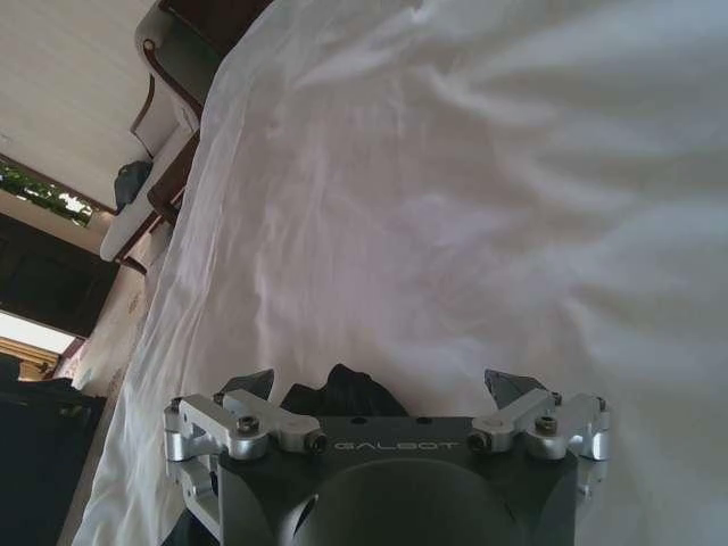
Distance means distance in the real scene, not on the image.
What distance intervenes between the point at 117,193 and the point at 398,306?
3632 mm

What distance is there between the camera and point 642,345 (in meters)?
0.192

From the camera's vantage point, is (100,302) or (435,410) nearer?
(435,410)

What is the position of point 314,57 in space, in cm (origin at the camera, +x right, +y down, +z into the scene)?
(-6.6, -33.0, 66.9)

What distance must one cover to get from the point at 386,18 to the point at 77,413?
3287mm

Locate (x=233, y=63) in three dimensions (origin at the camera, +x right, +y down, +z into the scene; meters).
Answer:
(-0.324, -0.553, 1.150)

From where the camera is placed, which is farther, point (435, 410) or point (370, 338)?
point (370, 338)

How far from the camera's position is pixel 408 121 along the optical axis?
39.0 centimetres

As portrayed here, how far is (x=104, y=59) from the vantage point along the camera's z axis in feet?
9.958

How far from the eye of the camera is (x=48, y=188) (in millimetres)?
4255

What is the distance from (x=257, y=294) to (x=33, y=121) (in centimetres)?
391.5

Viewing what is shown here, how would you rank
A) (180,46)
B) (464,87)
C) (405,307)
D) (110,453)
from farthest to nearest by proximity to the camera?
(180,46) → (110,453) → (464,87) → (405,307)

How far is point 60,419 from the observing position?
285.6 centimetres

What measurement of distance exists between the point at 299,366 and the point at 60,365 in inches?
203.05

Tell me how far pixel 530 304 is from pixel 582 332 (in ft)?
0.107

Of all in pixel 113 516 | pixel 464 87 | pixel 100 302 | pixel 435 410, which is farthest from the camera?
pixel 100 302

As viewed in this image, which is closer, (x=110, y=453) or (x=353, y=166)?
(x=353, y=166)

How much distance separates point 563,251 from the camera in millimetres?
238

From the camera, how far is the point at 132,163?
3.369 metres

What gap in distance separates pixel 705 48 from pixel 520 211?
0.115m

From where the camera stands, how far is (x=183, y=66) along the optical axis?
254.6 centimetres

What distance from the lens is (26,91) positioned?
10.440ft

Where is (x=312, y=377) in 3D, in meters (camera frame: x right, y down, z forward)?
(-0.036, 0.078, 0.344)
